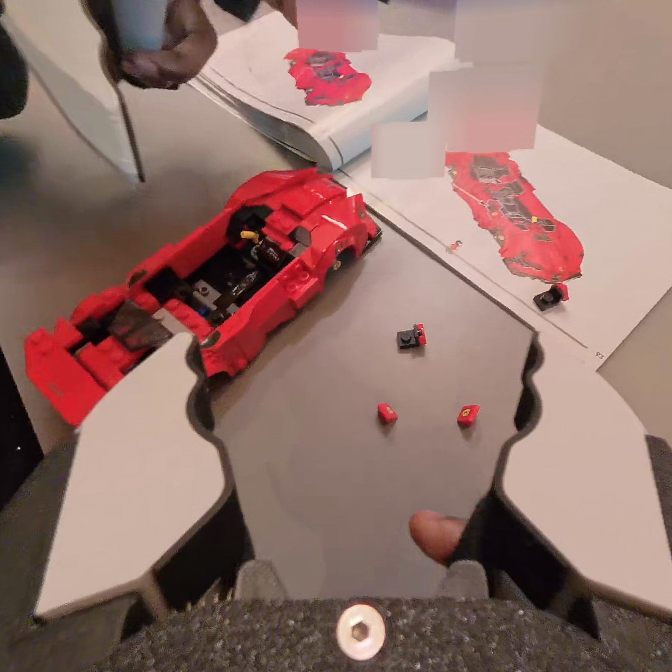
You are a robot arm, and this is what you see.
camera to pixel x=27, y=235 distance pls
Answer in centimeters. Estimated at 25.8cm.
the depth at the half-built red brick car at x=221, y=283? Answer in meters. 0.217m or so.
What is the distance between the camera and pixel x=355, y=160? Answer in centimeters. I'd say 25.5cm.
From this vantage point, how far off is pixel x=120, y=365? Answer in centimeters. Close to 17.1cm.
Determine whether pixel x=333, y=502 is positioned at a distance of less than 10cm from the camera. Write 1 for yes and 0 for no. 0
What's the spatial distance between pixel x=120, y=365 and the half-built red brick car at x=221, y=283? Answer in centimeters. My estimate is 6.7cm.
